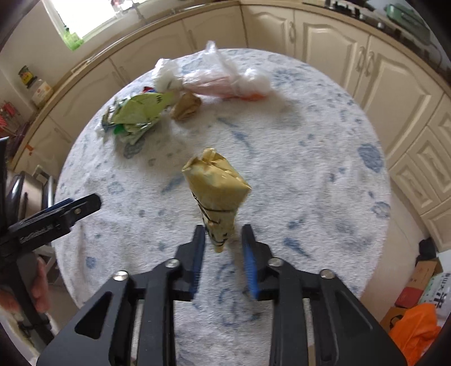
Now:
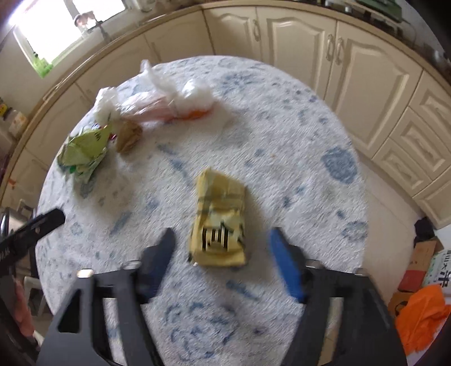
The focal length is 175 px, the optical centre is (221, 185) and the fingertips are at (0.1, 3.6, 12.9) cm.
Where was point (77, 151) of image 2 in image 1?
[137, 108]
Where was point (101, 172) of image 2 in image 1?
[150, 136]
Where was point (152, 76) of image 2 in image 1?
[219, 56]
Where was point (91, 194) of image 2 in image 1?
[138, 155]
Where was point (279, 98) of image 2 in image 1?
[324, 97]
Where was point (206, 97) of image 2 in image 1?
[267, 84]
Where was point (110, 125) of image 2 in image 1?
[172, 92]
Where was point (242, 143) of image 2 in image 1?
[296, 127]
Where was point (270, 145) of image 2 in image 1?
[319, 133]
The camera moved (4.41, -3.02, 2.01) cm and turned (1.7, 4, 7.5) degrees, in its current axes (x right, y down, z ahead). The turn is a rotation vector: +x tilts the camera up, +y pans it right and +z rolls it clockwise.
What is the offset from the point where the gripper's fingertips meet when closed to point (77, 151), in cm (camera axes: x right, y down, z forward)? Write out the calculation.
Match in image 1: (137, 108)
Lens distortion: too large to triangulate
Depth by eye ≈ 15.8 cm
Right of the camera ≈ -17.8 cm
Down from the camera ≈ -4.2 cm
Offset = (right, down, depth) - fingertips = (-17.8, -4.2, 15.8) - (0.1, 3.6, 12.9) = (-17.9, -7.8, 2.9) cm
Between the fingers? no
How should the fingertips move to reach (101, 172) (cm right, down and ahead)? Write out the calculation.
Match in image 1: (150, 136)
Lens distortion: too large to triangulate
Depth by eye ≈ 19.7 cm
Right of the camera ≈ -16.5 cm
Down from the camera ≈ -1.7 cm
Offset = (right, down, depth) - fingertips = (-16.5, -1.7, 19.7) - (0.1, 3.6, 12.9) = (-16.6, -5.3, 6.8) cm
Between the fingers? no
